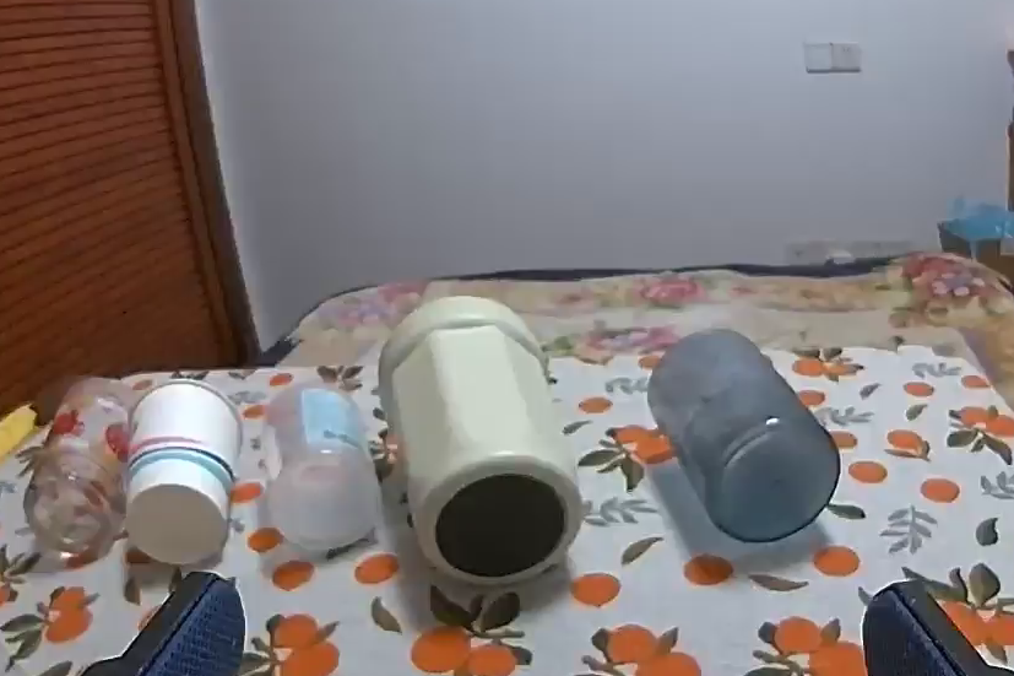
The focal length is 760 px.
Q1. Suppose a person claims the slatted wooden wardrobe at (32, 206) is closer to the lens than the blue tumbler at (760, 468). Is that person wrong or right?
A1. Wrong.

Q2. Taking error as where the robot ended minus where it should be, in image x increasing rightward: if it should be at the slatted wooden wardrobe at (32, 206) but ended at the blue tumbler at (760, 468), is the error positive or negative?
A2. Positive.

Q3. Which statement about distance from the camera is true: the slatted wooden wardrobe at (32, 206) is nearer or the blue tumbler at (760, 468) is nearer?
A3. The blue tumbler is nearer.

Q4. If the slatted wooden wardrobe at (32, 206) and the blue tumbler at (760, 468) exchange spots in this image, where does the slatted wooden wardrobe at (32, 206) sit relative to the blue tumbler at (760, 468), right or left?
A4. Right.

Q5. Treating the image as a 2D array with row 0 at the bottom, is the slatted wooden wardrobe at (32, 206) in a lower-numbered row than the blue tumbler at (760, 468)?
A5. No.

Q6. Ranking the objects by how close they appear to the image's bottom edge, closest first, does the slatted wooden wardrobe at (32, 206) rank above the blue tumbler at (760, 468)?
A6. No.

